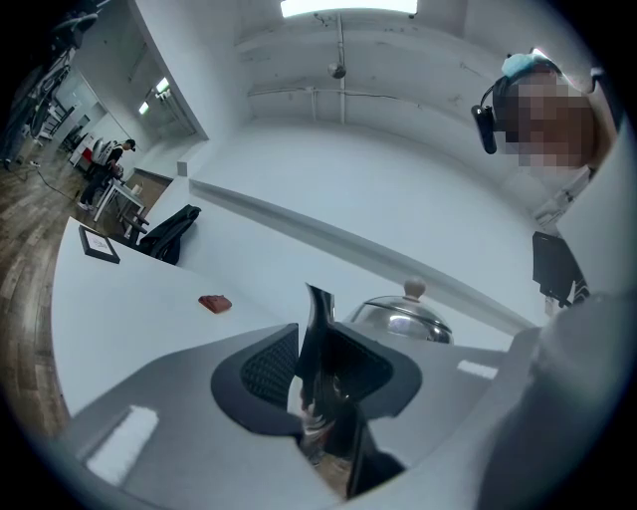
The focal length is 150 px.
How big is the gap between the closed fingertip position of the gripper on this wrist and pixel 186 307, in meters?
0.473

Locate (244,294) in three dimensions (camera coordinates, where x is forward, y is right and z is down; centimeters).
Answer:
(112.0, -59.2, 34.5)

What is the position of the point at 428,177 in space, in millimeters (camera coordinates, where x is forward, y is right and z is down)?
(1199, 1097, -734)

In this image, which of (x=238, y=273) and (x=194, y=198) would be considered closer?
(x=238, y=273)

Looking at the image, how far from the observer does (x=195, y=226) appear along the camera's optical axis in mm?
1470

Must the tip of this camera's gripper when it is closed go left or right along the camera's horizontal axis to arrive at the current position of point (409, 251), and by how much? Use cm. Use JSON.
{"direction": "right", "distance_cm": 63.8}

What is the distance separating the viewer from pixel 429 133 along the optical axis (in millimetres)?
1273

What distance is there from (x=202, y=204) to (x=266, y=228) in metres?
1.093

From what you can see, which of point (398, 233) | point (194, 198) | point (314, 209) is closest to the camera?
point (398, 233)

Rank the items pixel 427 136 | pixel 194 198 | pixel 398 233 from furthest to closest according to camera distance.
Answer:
pixel 194 198, pixel 427 136, pixel 398 233

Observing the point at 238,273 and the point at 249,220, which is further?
the point at 249,220

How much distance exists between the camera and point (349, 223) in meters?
1.083

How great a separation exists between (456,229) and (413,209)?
0.420 metres

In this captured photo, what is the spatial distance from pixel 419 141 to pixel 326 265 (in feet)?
6.375

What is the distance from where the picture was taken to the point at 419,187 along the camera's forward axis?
45.64 inches

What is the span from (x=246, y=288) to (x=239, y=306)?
505mm

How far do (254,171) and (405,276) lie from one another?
175.7 cm

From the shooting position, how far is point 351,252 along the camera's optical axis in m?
1.160

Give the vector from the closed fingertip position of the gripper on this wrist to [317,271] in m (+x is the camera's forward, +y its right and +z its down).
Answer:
(1.022, -0.012, 0.096)

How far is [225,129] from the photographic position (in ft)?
5.812

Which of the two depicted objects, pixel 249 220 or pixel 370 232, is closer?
pixel 370 232

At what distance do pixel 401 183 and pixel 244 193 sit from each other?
1478mm

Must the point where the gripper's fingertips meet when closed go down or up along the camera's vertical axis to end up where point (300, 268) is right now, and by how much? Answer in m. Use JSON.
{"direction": "down", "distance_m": 0.076}

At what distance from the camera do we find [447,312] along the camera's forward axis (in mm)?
899

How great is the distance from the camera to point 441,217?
103.5 centimetres

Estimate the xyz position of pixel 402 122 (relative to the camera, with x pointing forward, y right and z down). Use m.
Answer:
(1.329, 1.028, -1.572)

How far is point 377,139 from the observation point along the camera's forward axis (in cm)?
146.2
